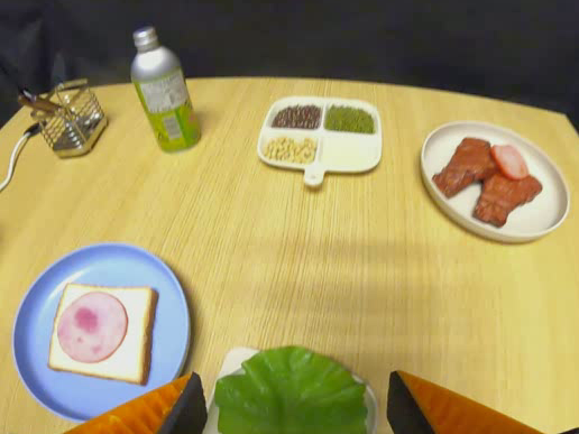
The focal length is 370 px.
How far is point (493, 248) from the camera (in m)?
0.355
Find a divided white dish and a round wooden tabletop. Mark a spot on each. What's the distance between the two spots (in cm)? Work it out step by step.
Divided white dish: at (321, 135), depth ~ 47.2 cm
Round wooden tabletop: at (355, 286), depth ~ 34.8 cm
Gap across the image ~ 21.0 cm
Depth gap = 47.2 - 34.8 = 12.4 cm
Distance = sqrt(gap across the image**2 + depth gap**2) = sqrt(21.0**2 + 12.4**2) = 24.4 cm
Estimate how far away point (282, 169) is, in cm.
45.2
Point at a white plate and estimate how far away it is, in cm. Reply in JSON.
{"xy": [523, 224], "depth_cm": 36.9}
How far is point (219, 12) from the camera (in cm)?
54.3
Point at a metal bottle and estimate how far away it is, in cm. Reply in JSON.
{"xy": [163, 91], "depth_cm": 39.7}
